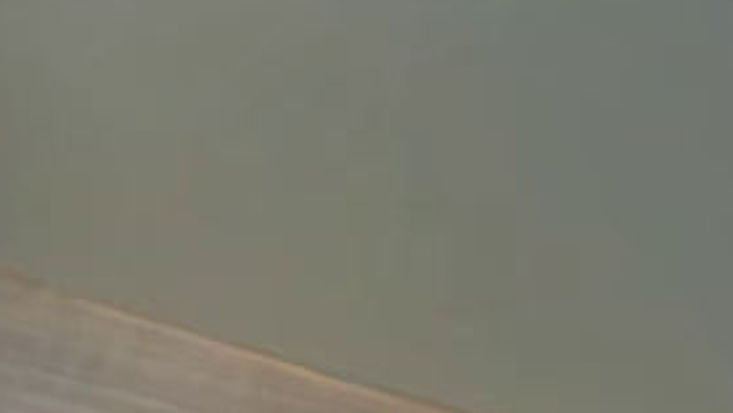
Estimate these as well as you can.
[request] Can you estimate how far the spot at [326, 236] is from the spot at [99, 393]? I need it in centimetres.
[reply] distance from the spot at [99, 393] to the spot at [326, 236] is roughly 22.7 cm
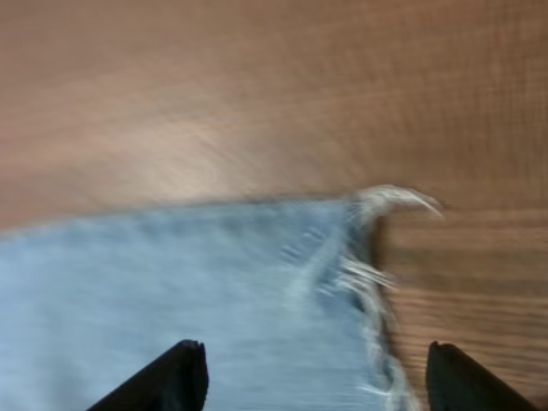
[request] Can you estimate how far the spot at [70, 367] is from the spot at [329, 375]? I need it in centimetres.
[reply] distance from the spot at [329, 375] to the spot at [70, 367] is roughly 13.4 cm
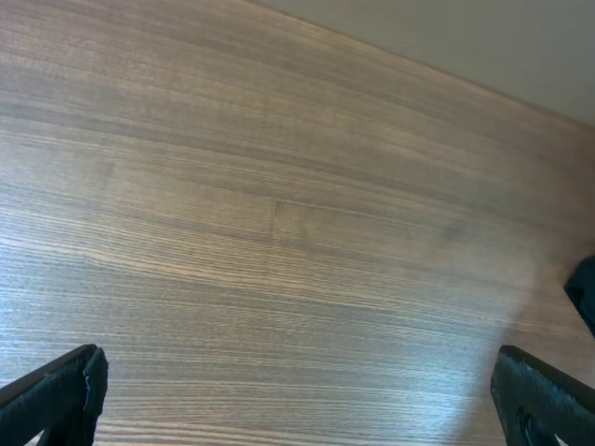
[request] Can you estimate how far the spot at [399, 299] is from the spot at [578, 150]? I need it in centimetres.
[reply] distance from the spot at [578, 150] to the spot at [399, 299] is roughly 47.3 cm
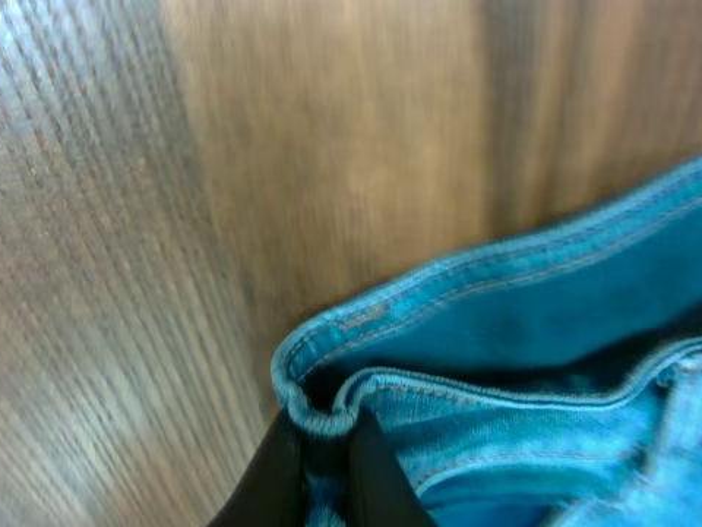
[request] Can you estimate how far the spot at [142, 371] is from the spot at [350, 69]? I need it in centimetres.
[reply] distance from the spot at [350, 69] to the spot at [142, 371] is roughly 8.2 cm
